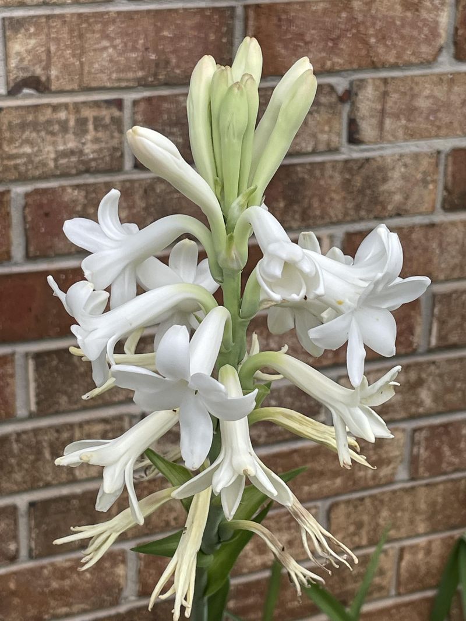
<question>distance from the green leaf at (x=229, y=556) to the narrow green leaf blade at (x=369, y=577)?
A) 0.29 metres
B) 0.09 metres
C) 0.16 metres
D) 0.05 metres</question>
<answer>C)</answer>
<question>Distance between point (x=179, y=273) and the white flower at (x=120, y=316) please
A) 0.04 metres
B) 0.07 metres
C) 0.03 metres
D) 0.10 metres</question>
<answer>B)</answer>
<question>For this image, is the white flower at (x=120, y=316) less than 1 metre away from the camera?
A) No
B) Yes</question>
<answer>B)</answer>
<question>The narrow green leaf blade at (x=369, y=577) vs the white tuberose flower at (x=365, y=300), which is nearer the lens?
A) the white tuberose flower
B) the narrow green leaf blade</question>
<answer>A)</answer>
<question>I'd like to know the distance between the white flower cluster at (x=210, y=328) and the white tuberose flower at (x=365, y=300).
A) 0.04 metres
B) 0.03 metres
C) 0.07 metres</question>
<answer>C)</answer>
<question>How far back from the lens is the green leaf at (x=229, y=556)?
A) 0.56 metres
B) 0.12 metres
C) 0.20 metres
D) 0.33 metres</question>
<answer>A)</answer>
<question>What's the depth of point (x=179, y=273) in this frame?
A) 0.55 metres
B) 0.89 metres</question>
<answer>A)</answer>
